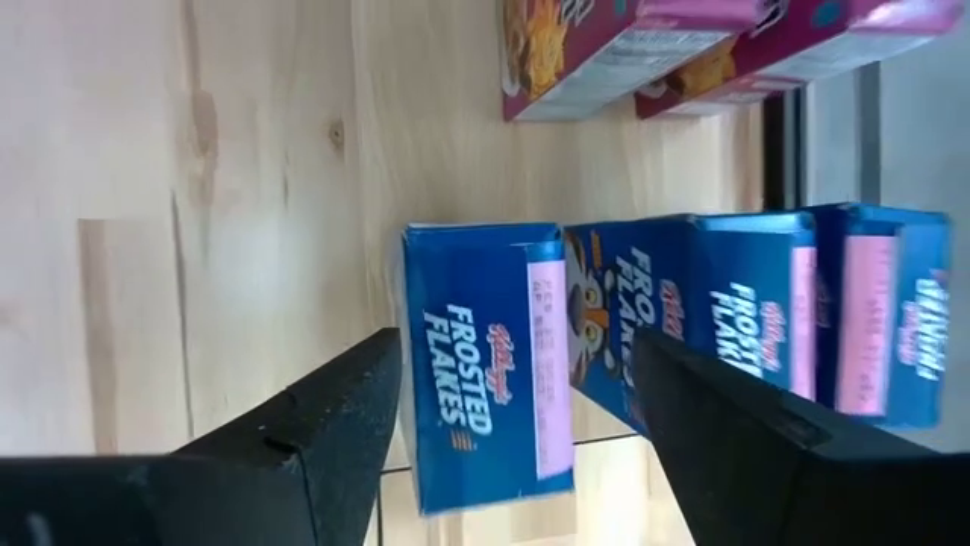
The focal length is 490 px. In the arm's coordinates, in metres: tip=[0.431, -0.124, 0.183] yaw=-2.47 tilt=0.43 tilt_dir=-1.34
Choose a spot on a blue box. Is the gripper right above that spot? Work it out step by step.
Blue box: pixel (884, 244)
Where the gripper would land: (516, 346)
Error right in the picture ≈ 0.115 m
Error up in the picture ≈ 0.027 m
Picture right, in the arm's axes = (cos(yaw), sin(yaw)) = (cos(-2.47), sin(-2.47)) = (-0.783, -0.622)
Picture up, in the arm's axes = (-sin(yaw), cos(yaw)) = (0.622, -0.783)
Move = error right × picture right + error up × picture up = 0.115 × (-0.783, -0.622) + 0.027 × (0.622, -0.783) = (-0.073, -0.093) m
Target = tip + move = (0.431, -0.124) + (-0.073, -0.093) = (0.358, -0.217) m
Length of the move = √((-0.073)² + (-0.093)²) = 0.118 m
Lined up (within 0.02 m)? 0.118 ≥ 0.02, so no
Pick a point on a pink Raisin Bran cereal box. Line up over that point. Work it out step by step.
Pink Raisin Bran cereal box: pixel (587, 47)
Where the gripper would land: (516, 346)
Error right in the picture ≈ 0.032 m
Error up in the picture ≈ 0.091 m
Picture right, in the arm's axes = (cos(yaw), sin(yaw)) = (cos(-2.47), sin(-2.47)) = (-0.783, -0.622)
Picture up, in the arm's axes = (-sin(yaw), cos(yaw)) = (0.622, -0.783)
Move = error right × picture right + error up × picture up = 0.032 × (-0.783, -0.622) + 0.091 × (0.622, -0.783) = (0.032, -0.091) m
Target = tip + move = (0.431, -0.124) + (0.032, -0.091) = (0.463, -0.215) m
Length of the move = √(0.032² + (-0.091)²) = 0.096 m
Lined up to begin with (within 0.02 m)? 0.096 ≥ 0.02, so no
